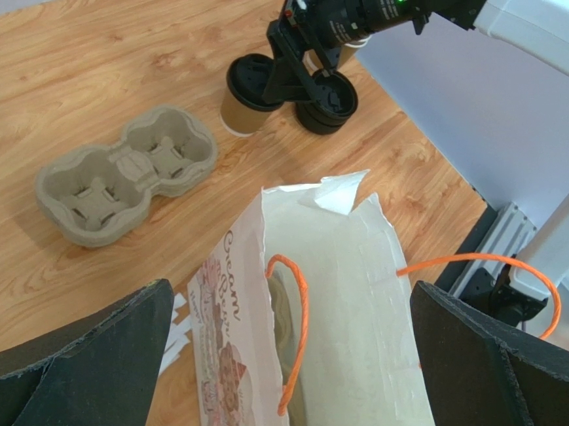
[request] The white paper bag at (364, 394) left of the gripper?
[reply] No.
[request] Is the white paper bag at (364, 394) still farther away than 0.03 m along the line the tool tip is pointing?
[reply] Yes.
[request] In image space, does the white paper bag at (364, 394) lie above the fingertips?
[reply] No.
